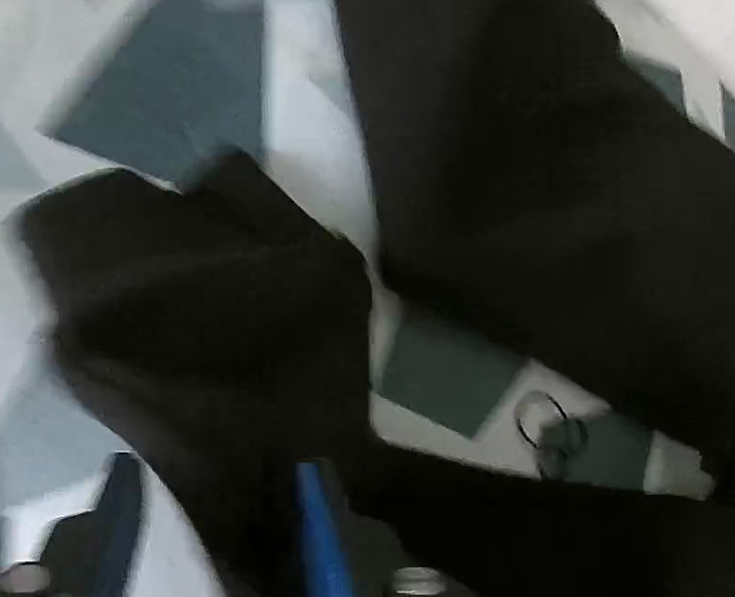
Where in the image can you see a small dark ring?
(548,429)

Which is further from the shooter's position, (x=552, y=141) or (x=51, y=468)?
(x=552, y=141)

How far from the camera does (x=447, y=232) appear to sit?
0.266m

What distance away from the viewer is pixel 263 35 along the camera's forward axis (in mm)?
278

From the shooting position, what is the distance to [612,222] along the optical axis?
0.288m

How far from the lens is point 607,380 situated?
304 millimetres

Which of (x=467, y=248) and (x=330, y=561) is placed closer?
(x=330, y=561)

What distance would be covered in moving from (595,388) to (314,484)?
24.9 centimetres

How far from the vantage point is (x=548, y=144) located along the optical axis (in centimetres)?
28.7

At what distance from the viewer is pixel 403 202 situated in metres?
0.265

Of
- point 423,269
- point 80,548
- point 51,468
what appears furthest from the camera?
point 423,269

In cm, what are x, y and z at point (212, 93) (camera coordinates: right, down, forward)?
(-7.2, -10.2, 26.1)

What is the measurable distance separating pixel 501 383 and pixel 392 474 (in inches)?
3.16

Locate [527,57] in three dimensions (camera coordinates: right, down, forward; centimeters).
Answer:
(9.5, -13.0, 28.9)

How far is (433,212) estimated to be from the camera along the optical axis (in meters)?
0.266

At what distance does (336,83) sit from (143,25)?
105mm

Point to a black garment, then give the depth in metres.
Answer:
(573, 194), 0.284 metres

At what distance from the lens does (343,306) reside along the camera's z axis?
22.9cm

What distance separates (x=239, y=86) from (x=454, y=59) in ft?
0.361
